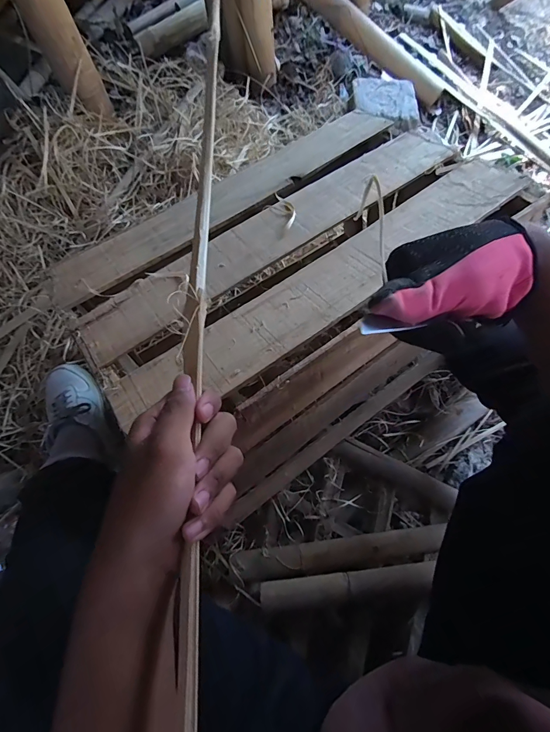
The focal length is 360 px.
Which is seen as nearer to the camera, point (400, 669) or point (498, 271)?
point (498, 271)

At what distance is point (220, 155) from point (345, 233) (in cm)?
38.9

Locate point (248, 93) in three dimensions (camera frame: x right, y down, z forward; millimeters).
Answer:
(-78, -794, 1048)

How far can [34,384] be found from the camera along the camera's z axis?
79.2 cm

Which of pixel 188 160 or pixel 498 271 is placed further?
pixel 188 160

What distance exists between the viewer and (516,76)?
119.7cm

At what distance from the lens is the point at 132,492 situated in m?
0.22

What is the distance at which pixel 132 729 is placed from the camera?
0.21 meters

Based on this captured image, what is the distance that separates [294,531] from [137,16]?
180.0 cm

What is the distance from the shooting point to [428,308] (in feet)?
0.76

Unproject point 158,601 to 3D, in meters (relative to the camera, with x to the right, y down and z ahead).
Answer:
(-0.071, 0.144, 0.225)

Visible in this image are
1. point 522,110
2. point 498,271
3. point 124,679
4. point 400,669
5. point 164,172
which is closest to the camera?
point 124,679

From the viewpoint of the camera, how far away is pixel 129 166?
92.4 cm

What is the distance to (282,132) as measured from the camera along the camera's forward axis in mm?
1062

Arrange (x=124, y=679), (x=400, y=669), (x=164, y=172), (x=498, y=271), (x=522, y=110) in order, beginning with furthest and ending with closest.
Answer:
(x=522, y=110) → (x=164, y=172) → (x=400, y=669) → (x=498, y=271) → (x=124, y=679)

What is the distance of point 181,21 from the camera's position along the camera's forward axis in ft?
3.72

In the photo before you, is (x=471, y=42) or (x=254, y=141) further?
(x=471, y=42)

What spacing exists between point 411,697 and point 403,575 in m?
0.25

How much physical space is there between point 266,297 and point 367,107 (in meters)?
0.98

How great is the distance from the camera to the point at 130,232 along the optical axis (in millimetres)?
524

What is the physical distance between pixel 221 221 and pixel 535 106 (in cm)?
125.7

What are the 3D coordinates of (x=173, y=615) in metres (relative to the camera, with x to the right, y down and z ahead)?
(-0.064, 0.158, 0.233)

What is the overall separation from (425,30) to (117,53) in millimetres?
1071
